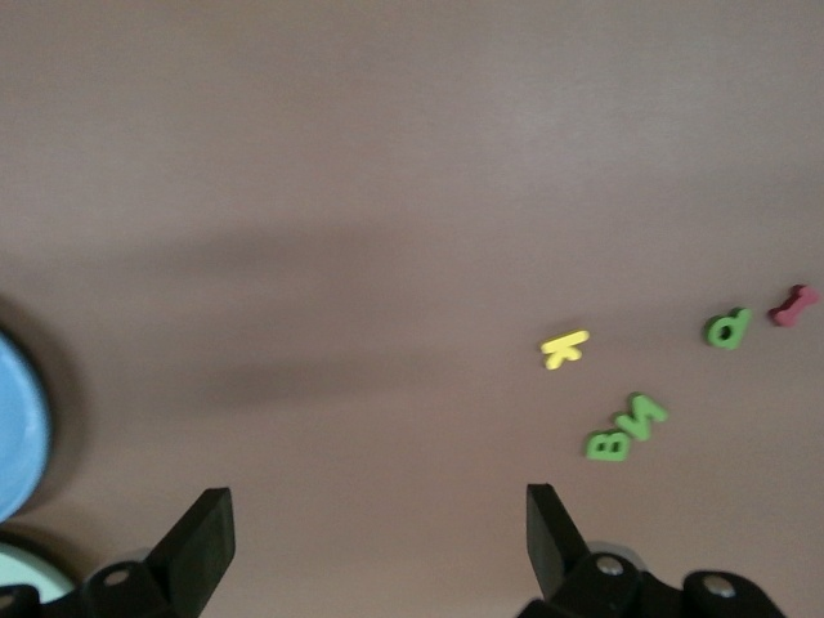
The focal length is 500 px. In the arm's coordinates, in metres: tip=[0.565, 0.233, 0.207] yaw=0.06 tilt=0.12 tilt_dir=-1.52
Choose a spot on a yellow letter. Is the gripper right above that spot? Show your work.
Yellow letter: pixel (564, 348)
Where the gripper would land: (397, 326)
Error right in the image ≈ 0.124 m
Error up in the image ≈ -0.016 m
Image right, in the arm's axes = (cos(yaw), sin(yaw)) = (cos(0.06), sin(0.06)) = (0.998, 0.060)
Image up, in the arm's axes = (-sin(yaw), cos(yaw)) = (-0.060, 0.998)
Move = error right × image right + error up × image up = 0.124 × (0.998, 0.060) + (-0.016) × (-0.060, 0.998) = (0.125, -0.009) m
New position = tip + move = (0.565, 0.233) + (0.125, -0.009) = (0.690, 0.224) m
Length of the move = √(0.125² + (-0.009)²) = 0.125 m
Lined up (within 0.02 m)? 0.125 ≥ 0.02, so no
